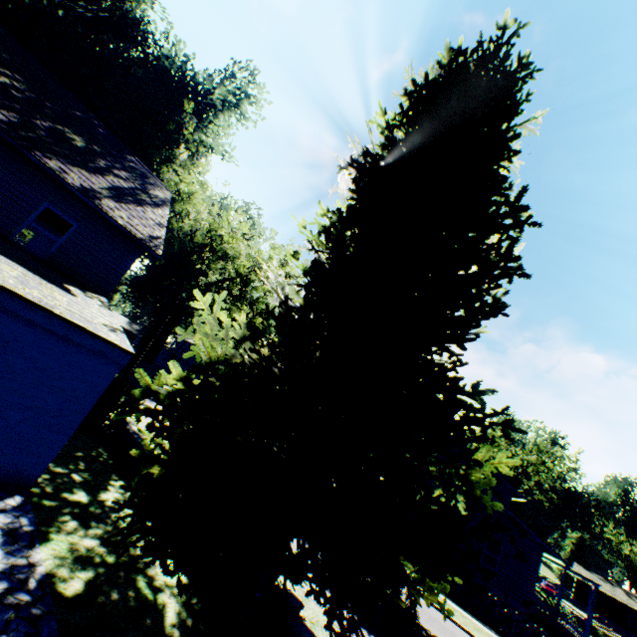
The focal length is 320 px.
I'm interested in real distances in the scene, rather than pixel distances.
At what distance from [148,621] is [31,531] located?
2705 mm

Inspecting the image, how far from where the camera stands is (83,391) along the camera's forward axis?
7414mm

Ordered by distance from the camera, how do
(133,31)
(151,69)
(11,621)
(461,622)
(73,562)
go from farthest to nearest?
1. (151,69)
2. (133,31)
3. (461,622)
4. (73,562)
5. (11,621)

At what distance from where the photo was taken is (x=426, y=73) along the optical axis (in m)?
7.66

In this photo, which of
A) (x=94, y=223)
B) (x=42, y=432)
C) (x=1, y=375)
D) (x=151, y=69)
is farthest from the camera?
(x=151, y=69)

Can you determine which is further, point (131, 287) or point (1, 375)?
point (131, 287)

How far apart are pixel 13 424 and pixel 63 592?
3.55 m

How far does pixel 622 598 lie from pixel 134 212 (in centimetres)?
8654

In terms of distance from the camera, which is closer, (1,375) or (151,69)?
(1,375)

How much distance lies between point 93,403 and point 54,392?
0.83 meters

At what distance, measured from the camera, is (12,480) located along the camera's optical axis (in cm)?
673

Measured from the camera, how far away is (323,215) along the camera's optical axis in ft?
26.3

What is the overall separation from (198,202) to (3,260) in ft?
50.0

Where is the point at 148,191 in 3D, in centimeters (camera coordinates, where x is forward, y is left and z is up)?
(1515, 807, 604)

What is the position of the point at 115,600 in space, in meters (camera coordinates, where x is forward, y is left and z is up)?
(5.33, 3.39, -4.72)

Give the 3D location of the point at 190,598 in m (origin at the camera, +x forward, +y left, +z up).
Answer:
(6.33, 2.54, -5.57)

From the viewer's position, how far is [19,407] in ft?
21.8

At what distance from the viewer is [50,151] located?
10391mm

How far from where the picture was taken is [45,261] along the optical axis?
10.4 meters

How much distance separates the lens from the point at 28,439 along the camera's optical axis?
6820mm

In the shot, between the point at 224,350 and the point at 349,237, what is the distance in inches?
147

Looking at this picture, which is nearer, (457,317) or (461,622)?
(457,317)

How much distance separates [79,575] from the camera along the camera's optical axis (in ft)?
17.8
